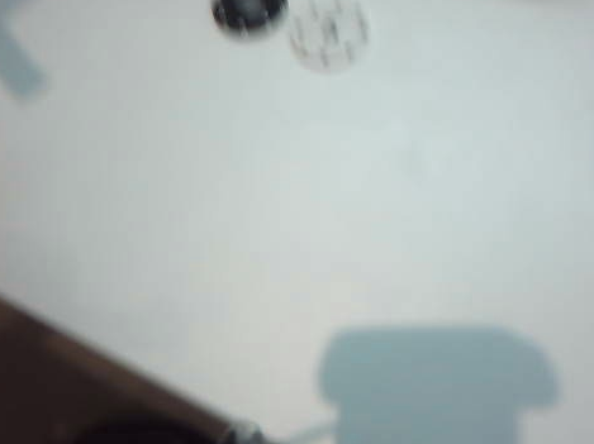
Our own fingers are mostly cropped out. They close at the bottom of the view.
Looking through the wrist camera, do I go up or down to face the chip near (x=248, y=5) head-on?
Up.
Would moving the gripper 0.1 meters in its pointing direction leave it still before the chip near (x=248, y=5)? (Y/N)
Y
